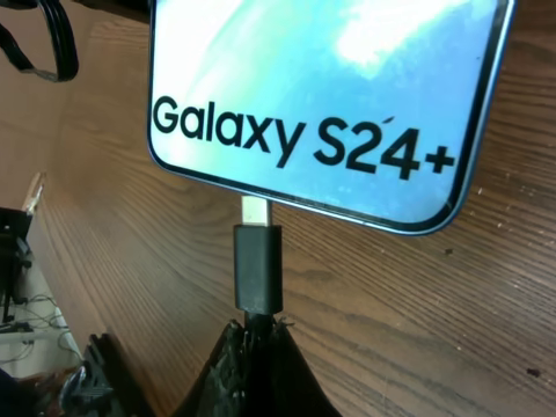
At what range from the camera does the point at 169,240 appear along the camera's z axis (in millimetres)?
377

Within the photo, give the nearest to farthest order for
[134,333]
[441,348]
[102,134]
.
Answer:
1. [441,348]
2. [134,333]
3. [102,134]

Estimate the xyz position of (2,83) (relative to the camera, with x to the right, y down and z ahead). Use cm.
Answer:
(-45.4, -20.6, 60.0)

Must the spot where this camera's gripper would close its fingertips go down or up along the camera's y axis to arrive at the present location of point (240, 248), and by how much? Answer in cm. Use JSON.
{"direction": "up", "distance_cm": 2.5}

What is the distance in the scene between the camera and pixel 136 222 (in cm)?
42.9

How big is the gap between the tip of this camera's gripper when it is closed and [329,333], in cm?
15.6

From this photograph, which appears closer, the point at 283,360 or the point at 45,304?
the point at 283,360

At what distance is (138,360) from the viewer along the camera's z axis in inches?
14.92

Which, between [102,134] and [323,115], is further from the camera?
[102,134]

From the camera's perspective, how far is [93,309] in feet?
1.528

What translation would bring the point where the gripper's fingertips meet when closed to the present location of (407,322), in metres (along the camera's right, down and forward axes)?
(0.074, 0.028, 0.114)

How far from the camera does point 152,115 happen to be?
93 millimetres

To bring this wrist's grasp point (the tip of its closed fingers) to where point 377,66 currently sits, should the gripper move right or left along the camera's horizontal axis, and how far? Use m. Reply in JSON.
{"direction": "right", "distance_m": 0.020}

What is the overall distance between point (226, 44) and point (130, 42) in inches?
21.03

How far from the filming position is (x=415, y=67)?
6.3 centimetres

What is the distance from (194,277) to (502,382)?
0.245 m

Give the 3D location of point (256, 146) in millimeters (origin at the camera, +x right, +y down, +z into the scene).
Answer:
(-5, -13, 80)

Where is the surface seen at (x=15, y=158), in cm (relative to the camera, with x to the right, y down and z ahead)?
(-46.9, -9.0, 65.3)

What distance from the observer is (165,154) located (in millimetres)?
93

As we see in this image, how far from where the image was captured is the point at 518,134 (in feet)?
0.618

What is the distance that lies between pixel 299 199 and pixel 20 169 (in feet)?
2.486

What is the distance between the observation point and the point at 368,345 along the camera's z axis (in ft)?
0.726

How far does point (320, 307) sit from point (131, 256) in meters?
0.262

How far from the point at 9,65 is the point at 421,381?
0.730m

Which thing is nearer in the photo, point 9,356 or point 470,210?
point 470,210

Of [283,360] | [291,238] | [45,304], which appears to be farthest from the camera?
[45,304]

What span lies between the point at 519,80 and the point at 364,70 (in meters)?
0.170
